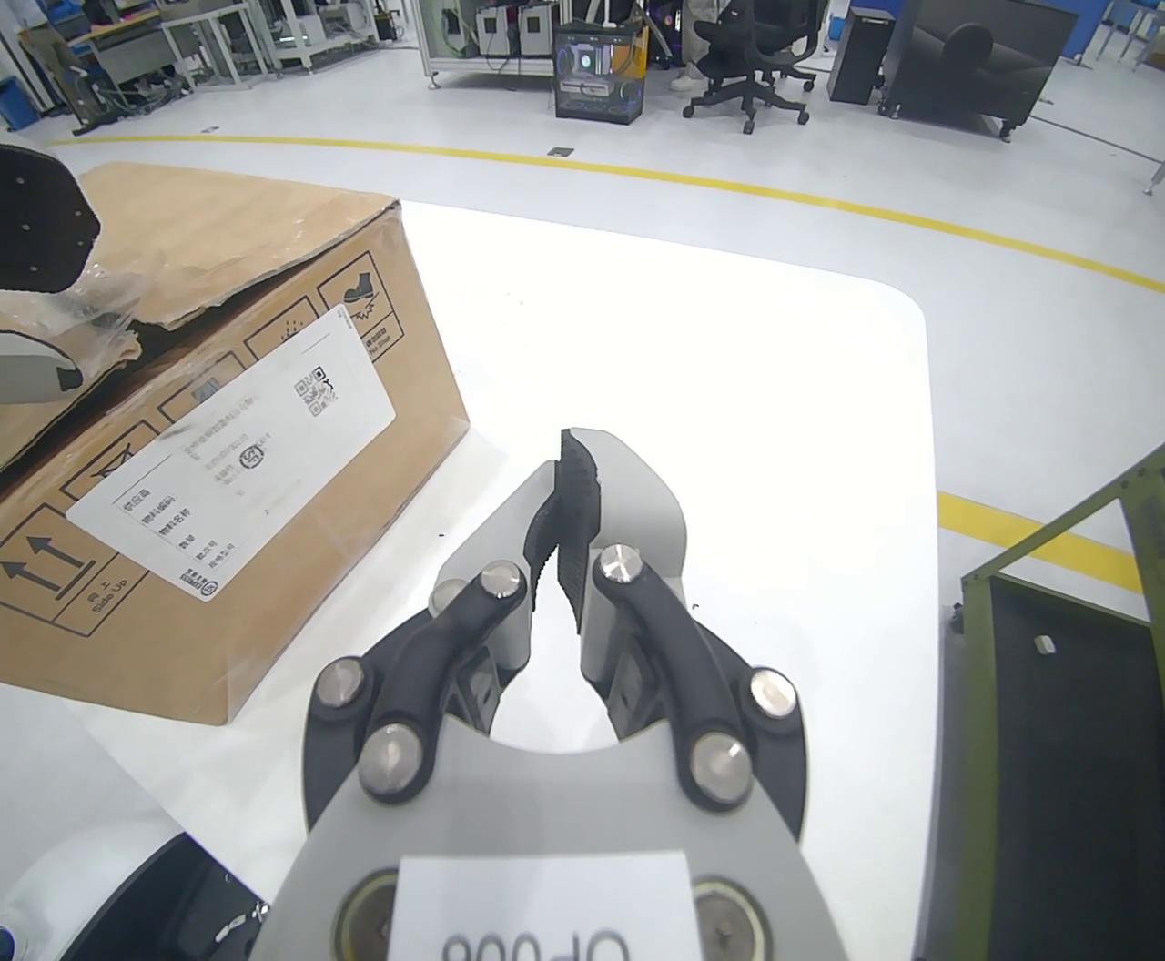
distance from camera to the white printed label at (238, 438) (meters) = 0.178
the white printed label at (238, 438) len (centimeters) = 12.8
